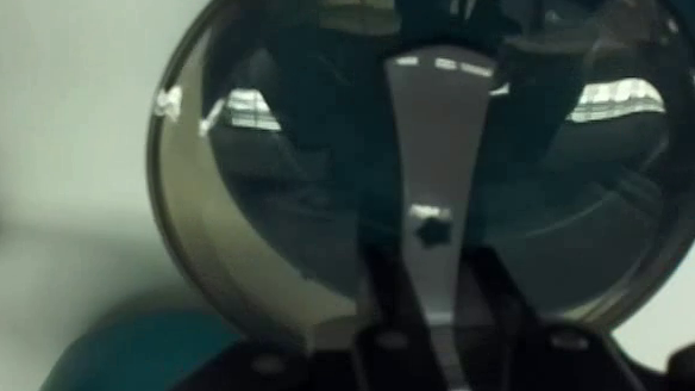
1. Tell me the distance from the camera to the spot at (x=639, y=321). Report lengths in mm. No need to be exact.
I'd say 248 mm.
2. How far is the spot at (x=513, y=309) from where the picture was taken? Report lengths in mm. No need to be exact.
I'd say 143 mm.
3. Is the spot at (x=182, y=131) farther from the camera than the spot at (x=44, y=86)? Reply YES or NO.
NO
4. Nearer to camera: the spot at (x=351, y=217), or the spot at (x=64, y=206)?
That would be the spot at (x=351, y=217).
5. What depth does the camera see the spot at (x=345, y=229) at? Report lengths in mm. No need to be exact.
About 178 mm from the camera.
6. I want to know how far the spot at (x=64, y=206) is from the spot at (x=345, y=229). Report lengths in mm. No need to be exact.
They're about 110 mm apart.
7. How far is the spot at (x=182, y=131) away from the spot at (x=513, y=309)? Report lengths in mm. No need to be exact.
roughly 73 mm
